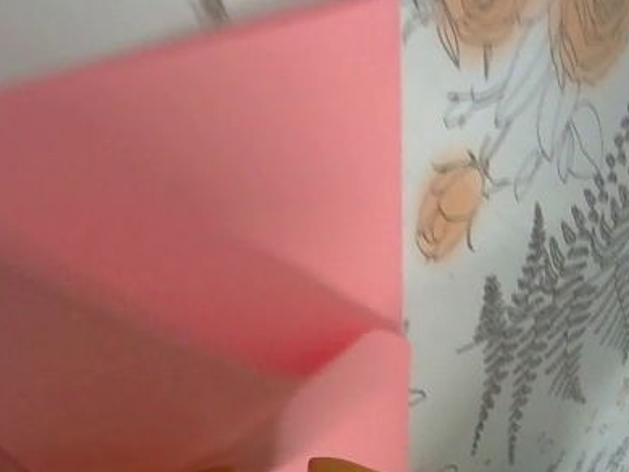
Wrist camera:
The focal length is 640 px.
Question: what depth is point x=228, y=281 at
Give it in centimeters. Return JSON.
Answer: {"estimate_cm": 8.0}

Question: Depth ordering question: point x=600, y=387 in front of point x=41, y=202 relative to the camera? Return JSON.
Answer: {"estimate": false}

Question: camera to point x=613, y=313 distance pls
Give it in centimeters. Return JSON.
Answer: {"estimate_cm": 19.7}

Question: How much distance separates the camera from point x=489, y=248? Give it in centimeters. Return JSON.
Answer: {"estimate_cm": 12.7}

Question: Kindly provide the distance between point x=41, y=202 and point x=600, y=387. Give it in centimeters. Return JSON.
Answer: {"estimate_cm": 20.0}

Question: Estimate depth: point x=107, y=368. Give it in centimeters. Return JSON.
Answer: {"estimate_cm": 7.0}

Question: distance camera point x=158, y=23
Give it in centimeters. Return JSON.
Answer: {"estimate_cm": 6.3}

